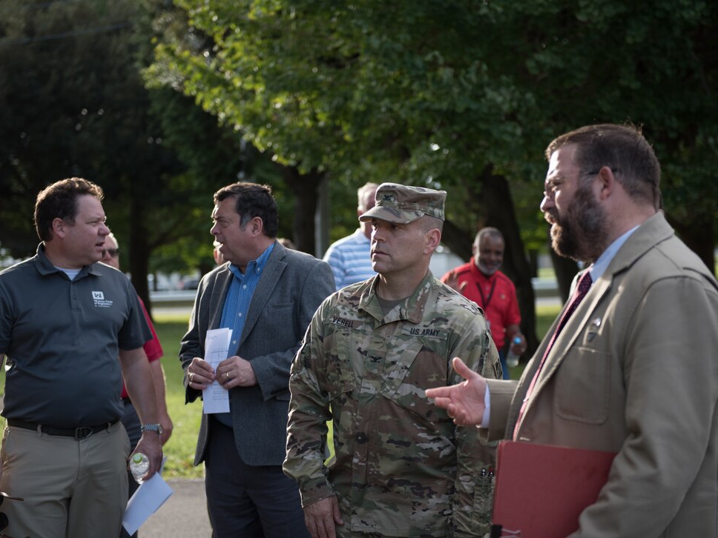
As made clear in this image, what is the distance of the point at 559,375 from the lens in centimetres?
248

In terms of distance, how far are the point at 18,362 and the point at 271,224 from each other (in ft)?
4.64

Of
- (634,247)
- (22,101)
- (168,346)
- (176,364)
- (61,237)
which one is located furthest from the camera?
(22,101)

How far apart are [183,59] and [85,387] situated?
13.3m

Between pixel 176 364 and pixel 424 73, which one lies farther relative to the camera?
pixel 176 364

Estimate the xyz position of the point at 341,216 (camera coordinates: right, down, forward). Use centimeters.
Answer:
(-71, -213, 3672)

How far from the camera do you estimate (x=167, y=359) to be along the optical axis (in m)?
19.1

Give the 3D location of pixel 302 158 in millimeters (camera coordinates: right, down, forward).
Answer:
(-980, -1902, 15542)

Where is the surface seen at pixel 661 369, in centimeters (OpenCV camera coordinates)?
(75, 25, 223)

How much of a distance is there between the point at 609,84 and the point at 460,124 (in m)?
2.05

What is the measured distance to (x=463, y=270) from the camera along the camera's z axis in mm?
8458

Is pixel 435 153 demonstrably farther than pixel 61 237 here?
Yes

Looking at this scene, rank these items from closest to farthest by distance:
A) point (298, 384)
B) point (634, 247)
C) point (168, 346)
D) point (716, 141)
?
1. point (634, 247)
2. point (298, 384)
3. point (716, 141)
4. point (168, 346)

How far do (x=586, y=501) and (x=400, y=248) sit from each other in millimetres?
1409

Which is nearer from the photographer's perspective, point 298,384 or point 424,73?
point 298,384

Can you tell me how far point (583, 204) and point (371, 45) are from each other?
27.5 ft

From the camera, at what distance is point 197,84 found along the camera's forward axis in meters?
16.1

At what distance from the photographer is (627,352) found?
2.34 meters

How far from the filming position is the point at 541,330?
2433 cm

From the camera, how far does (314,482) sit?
3.43 m

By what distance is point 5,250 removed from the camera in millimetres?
39364

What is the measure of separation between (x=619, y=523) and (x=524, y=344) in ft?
19.6

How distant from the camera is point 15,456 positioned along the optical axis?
13.7 feet
